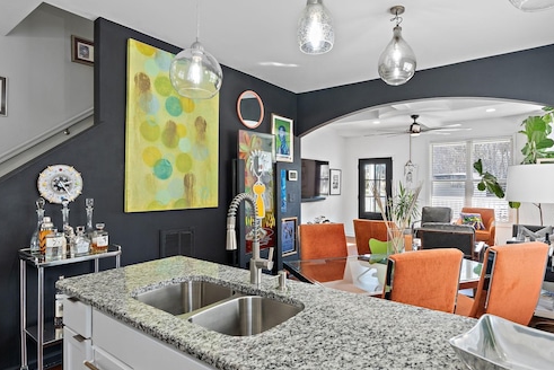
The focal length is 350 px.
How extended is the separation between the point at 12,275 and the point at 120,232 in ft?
2.36

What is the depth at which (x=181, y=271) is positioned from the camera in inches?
70.4

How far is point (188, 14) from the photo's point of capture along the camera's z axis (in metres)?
2.71

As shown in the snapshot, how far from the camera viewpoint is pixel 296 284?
4.94 feet

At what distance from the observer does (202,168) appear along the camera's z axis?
347cm

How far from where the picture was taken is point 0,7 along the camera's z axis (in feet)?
8.49

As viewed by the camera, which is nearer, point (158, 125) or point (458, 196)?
point (158, 125)

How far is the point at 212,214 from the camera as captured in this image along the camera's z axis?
3636 millimetres

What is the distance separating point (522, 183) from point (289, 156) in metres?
2.64

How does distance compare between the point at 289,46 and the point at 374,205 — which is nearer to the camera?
the point at 289,46

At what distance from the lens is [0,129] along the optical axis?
2.98 m

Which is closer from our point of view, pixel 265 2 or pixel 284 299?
pixel 284 299

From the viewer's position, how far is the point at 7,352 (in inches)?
94.9

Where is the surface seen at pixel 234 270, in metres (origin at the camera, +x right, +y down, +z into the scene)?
(-0.22, 0.44, 1.80)

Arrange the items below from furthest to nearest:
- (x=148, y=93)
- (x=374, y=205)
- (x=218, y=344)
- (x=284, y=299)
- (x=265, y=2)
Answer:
(x=374, y=205) > (x=148, y=93) > (x=265, y=2) > (x=284, y=299) > (x=218, y=344)

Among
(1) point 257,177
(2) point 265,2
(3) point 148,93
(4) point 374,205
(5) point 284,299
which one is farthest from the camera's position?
(4) point 374,205

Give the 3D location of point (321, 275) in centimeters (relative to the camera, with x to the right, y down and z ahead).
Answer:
(33, 68, 257)

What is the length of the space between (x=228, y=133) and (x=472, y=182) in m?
5.29

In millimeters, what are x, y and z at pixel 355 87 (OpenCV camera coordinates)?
(973, -1189, 4268)

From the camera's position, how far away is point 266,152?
4117 millimetres

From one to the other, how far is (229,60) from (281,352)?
10.8 feet

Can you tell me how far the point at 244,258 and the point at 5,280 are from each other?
6.40 feet

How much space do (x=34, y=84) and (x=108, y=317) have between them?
8.80 feet
